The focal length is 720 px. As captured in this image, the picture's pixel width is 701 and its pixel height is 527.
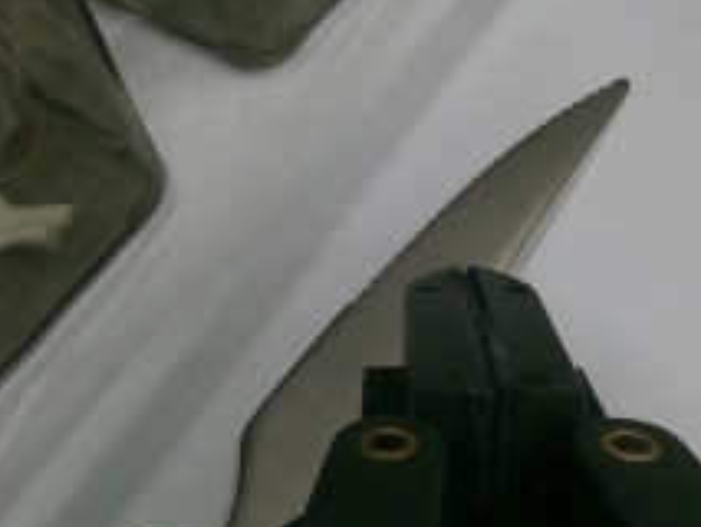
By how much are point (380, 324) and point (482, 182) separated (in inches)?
1.47

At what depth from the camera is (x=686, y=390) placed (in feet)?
0.35

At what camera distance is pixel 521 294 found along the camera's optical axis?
93 mm

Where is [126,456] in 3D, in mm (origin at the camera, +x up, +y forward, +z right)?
(-30, 112, -34)

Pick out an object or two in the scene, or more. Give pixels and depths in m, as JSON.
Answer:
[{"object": "knife", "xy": [478, 212], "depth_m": 0.112}]

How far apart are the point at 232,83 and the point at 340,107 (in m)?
0.02

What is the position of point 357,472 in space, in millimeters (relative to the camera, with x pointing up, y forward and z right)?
(-19, 65, 1)

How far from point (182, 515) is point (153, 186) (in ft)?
0.19

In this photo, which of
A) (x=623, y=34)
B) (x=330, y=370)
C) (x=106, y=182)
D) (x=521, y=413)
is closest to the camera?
(x=521, y=413)

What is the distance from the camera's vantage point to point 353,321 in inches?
4.08

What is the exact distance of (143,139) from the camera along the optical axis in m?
0.12

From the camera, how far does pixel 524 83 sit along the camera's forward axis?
0.462 feet

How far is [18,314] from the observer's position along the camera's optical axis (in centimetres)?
11.5

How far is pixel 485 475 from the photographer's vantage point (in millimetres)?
74

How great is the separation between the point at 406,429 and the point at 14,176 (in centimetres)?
6.8

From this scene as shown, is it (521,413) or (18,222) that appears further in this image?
(18,222)

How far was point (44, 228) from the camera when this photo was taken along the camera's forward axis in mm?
112

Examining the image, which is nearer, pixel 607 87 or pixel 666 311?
pixel 666 311
